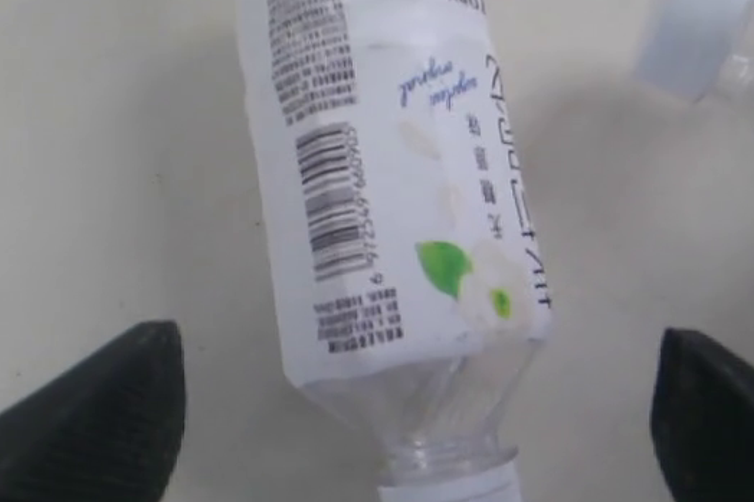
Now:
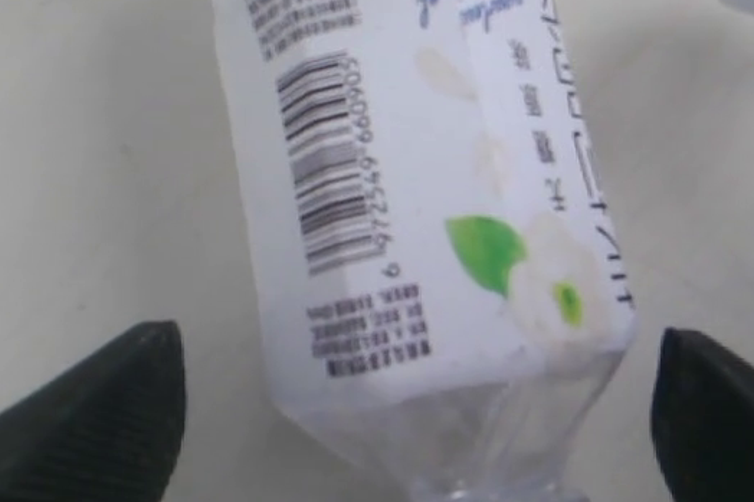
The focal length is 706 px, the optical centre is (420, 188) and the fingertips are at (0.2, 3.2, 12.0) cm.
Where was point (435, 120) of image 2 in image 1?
[410, 172]
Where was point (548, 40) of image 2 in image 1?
[495, 113]
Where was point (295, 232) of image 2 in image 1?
[307, 250]
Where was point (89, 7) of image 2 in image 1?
[130, 62]
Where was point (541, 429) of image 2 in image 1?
[481, 394]
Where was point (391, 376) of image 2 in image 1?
[374, 352]
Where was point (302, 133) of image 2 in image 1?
[314, 179]
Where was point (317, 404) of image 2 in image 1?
[319, 373]
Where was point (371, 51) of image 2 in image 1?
[365, 122]
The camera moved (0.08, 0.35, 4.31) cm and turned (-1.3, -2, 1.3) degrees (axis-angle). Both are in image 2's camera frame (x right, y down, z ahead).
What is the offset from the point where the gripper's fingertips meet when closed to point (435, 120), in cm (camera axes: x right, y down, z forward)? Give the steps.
Match in image 1: (410, 172)
Lens distortion: small
With the camera's turn undone = (410, 172) rotated by (1.3, 2, -1.3) degrees = (434, 156)
Disparity in y = 156 - 120 = 36 px
Pixels from centre = 156 - 188 = -32 px
Depth = (focal length * move down - pixels from centre * move ahead) / disparity = (706 * 0.35 - (-32) * 4.31) / 36 = (247.1 - (-137.92)) / 36 = 385.02 / 36 = 10.7 cm
Right of the camera = (x - centre x) * depth / focal length = (435 - 420) * 10.7 / 706 = 0.2 cm
Down from the camera = (y - centre y) * depth / focal length = (120 - 188) * 10.7 / 706 = -1.0 cm
From the fingertips = (right, down, depth) - fingertips = (0.2, -1.0, 10.7) - (0.2, 3.2, 12.0) = (0.0, -4.2, -1.3) cm
Between the fingers? no
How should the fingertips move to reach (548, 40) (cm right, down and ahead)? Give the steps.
Match in image 1: (495, 113)
Lens distortion: small
With the camera's turn undone = (495, 113) rotated by (1.3, 2, -1.3) degrees = (518, 94)
Disparity in y = 94 - 40 = 54 px
Pixels from centre = 94 - 188 = -94 px
Depth = (focal length * move down - pixels from centre * move ahead) / disparity = (706 * 0.35 - (-94) * 4.31) / 54 = (247.1 - (-405.14)) / 54 = 652.24 / 54 = 12.1 cm
Right of the camera = (x - centre x) * depth / focal length = (548 - 420) * 12.1 / 706 = 2.2 cm
Down from the camera = (y - centre y) * depth / focal length = (40 - 188) * 12.1 / 706 = -2.5 cm
From the fingertips = (right, down, depth) - fingertips = (2.2, -2.5, 12.1) - (0.2, 3.2, 12.0) = (2.0, -5.7, 0.1) cm
Between the fingers? no
